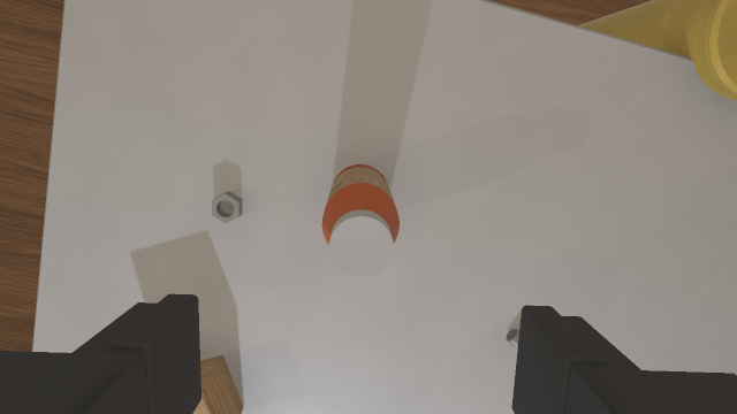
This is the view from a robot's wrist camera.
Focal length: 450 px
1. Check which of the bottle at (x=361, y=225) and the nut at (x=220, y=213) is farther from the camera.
the nut
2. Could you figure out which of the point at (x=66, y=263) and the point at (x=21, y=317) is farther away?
the point at (x=21, y=317)
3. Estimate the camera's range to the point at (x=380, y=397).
approx. 37.2 centimeters
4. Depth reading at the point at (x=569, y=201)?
approx. 33.7 centimeters
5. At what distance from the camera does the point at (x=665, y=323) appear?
approx. 36.2 centimeters
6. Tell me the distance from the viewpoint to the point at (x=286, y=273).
approx. 34.5 centimeters
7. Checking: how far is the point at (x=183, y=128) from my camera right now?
approx. 31.8 centimeters
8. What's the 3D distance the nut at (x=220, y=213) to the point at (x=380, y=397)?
approx. 19.9 centimeters
